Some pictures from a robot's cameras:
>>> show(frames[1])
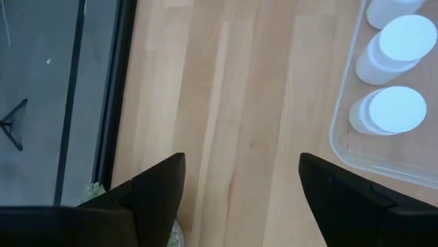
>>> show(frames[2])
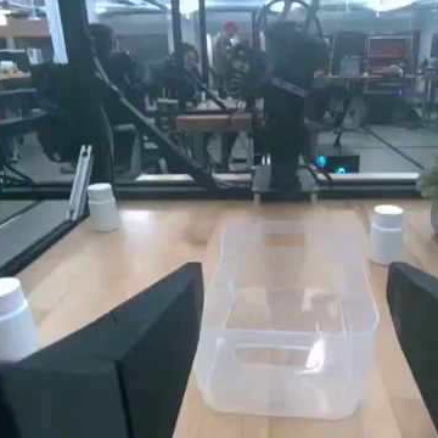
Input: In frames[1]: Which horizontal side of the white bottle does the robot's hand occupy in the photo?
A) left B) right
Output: A)
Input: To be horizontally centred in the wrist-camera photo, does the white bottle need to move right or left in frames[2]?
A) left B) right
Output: B)
